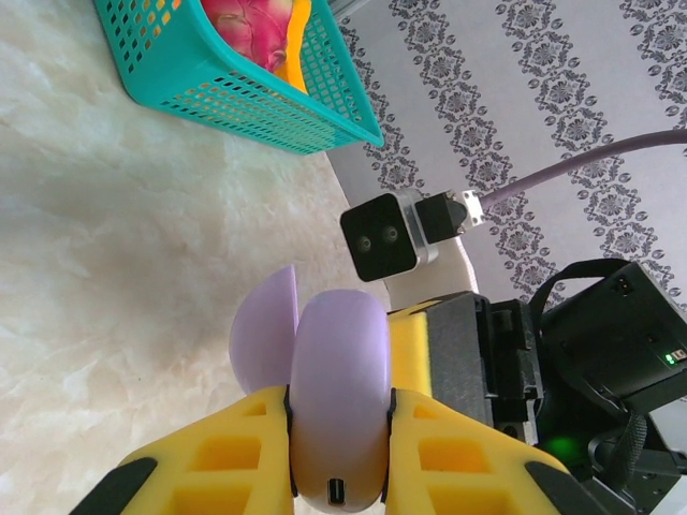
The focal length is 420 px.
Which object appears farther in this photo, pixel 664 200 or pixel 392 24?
pixel 392 24

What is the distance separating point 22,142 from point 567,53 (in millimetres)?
659

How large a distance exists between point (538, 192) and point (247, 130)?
17.71 inches

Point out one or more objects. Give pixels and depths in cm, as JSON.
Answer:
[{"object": "open lilac charging case", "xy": [341, 355], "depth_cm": 8.0}]

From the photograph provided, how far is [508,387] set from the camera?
0.168 metres

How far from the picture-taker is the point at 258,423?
75mm

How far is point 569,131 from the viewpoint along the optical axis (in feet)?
1.994

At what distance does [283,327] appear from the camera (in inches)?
4.40

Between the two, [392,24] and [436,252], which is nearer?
[436,252]

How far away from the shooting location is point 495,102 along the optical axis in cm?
63.7

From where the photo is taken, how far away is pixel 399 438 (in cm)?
7.0

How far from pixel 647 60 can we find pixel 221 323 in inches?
25.27

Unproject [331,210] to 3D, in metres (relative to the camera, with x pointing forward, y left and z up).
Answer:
(0.587, 0.007, 0.070)

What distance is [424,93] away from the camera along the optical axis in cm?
67.3

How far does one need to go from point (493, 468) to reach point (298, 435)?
3.4 cm

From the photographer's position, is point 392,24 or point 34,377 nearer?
point 34,377

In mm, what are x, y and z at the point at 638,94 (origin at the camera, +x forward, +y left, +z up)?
(570, -413, 227)

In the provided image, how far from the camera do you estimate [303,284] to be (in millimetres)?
446
